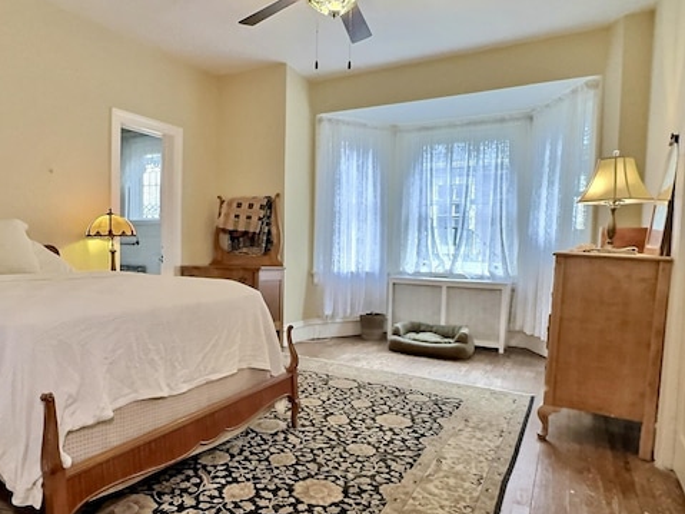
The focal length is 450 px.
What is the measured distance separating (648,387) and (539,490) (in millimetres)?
855

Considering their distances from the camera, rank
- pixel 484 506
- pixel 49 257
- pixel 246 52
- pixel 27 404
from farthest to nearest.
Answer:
pixel 246 52 → pixel 49 257 → pixel 484 506 → pixel 27 404

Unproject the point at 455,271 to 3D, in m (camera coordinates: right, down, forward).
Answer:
(1.25, 0.17, 5.21)

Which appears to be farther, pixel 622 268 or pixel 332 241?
pixel 332 241

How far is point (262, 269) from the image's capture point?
4260 millimetres

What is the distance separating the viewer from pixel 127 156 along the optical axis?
610 centimetres

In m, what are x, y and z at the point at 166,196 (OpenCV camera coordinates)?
(-1.82, -0.62, 4.48)

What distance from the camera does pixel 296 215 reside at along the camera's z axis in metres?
4.85

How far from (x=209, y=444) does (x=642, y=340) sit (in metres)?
2.19

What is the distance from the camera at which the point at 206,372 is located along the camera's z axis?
1.90 meters

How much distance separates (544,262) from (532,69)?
1.73m

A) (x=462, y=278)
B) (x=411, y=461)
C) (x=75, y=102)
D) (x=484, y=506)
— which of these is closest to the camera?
(x=484, y=506)

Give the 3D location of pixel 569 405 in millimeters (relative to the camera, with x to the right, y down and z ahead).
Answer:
(1210, 805, 2519)

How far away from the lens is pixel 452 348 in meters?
4.28

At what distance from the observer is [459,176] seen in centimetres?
521

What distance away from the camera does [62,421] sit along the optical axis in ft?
4.19

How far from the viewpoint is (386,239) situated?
5514 millimetres

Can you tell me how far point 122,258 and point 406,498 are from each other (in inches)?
220

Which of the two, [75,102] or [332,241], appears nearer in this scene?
[75,102]

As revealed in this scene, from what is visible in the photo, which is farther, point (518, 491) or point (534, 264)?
point (534, 264)

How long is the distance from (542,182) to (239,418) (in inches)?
147

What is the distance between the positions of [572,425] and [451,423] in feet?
2.42

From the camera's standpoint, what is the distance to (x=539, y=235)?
4506 mm
